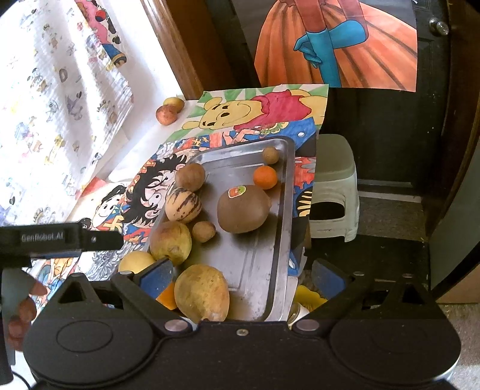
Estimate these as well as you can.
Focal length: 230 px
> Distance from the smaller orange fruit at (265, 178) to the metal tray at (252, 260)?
~11.0 cm
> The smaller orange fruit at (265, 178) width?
~3.2 cm
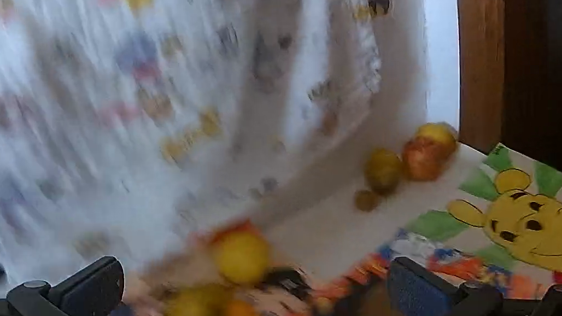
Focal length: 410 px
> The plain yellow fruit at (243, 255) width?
~5.9 cm
